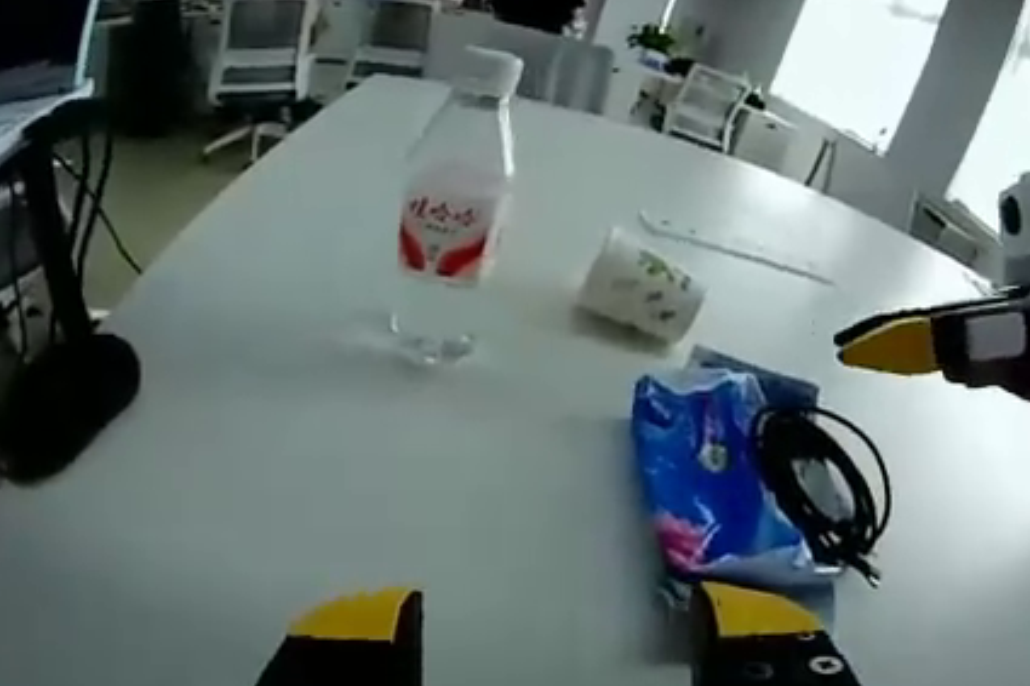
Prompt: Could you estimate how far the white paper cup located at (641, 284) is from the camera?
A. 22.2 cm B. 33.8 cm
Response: B. 33.8 cm

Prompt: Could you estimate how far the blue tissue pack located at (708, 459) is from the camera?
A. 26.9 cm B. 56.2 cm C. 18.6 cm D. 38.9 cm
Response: A. 26.9 cm

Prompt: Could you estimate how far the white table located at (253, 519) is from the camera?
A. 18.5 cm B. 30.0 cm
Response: A. 18.5 cm

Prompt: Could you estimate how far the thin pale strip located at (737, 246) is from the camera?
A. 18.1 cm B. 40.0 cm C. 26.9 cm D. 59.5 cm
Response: D. 59.5 cm

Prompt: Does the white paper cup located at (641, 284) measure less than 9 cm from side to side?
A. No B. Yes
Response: B. Yes

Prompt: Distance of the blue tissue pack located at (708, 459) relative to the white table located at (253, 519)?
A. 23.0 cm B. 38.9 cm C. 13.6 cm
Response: A. 23.0 cm

